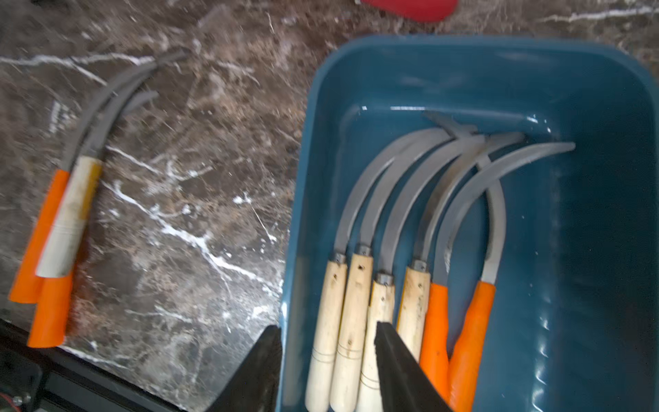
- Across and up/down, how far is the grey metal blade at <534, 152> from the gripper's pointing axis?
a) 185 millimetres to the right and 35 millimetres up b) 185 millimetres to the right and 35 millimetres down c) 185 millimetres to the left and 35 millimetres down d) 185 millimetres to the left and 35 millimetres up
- a
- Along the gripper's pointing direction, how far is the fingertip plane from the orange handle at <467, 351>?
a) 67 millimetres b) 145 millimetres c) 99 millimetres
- a
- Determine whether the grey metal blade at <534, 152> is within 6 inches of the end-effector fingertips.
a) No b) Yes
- a
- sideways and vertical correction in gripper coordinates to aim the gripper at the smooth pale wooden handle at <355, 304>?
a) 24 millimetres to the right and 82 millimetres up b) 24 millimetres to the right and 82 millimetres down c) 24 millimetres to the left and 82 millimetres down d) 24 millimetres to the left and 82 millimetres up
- b
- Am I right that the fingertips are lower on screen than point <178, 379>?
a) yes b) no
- b
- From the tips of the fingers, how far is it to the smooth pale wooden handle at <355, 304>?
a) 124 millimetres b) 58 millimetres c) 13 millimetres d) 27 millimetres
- a
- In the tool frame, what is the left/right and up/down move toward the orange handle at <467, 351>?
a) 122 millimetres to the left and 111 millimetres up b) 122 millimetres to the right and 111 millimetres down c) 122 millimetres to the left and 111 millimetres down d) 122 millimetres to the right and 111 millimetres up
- b
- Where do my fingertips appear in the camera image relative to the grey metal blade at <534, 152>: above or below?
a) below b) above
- a
